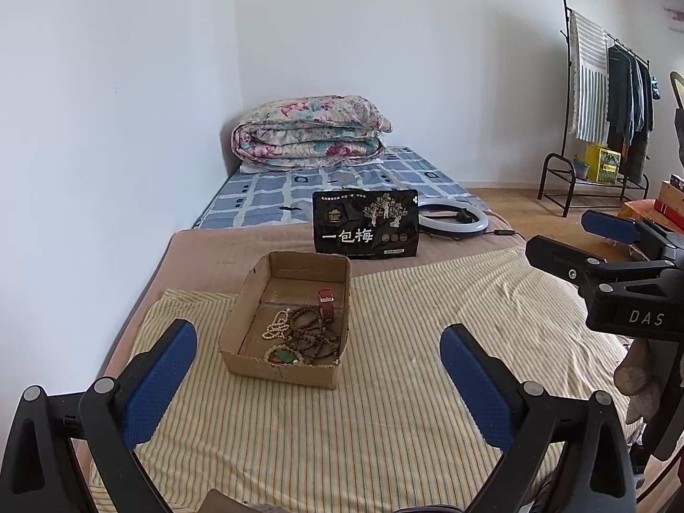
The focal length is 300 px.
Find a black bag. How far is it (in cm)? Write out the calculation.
Location: (366, 230)
Endpoints: (313, 224), (418, 224)
Apparent size = 418 - 313 = 105 px
True size ≈ 23.6 cm
Distance = focal length * true size / apparent size = 300 * 23.6 / 105 = 67.4 cm
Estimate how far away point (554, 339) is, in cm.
38.1
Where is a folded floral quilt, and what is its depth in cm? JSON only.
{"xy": [310, 137], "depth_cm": 131.1}
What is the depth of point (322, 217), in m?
0.65
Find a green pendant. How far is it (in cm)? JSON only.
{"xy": [285, 356], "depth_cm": 41.9}
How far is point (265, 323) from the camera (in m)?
0.49
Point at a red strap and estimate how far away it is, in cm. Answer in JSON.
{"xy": [326, 302], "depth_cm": 46.0}
